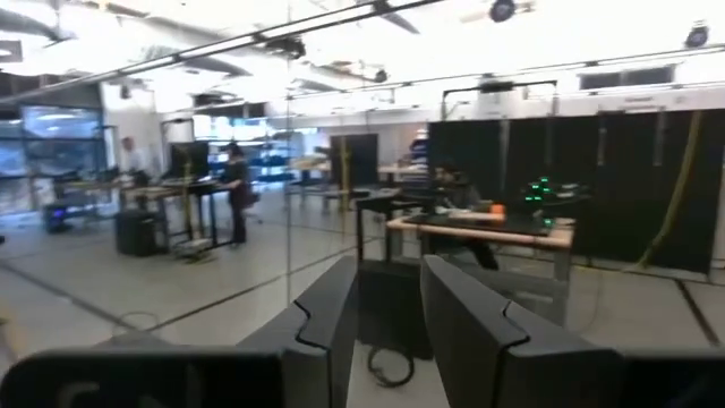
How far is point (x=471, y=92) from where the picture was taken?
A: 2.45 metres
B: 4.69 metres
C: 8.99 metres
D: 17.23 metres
B
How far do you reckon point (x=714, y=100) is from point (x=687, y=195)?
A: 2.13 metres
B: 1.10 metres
B
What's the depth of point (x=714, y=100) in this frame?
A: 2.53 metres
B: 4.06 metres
B
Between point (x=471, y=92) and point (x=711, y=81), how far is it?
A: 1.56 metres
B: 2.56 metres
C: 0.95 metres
B
